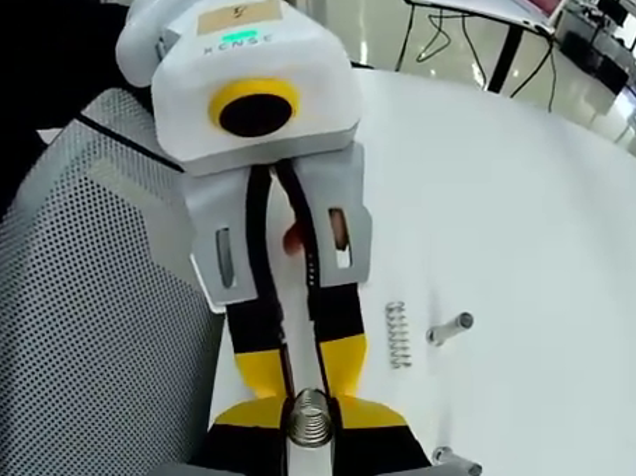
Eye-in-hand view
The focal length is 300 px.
[INFO] closest between point <275, 63> and point <491, 277>: point <275, 63>
[INFO] point <272, 424> range from camera: 78 millimeters
[INFO] farther of point <376, 420> and point <233, 200>: point <233, 200>
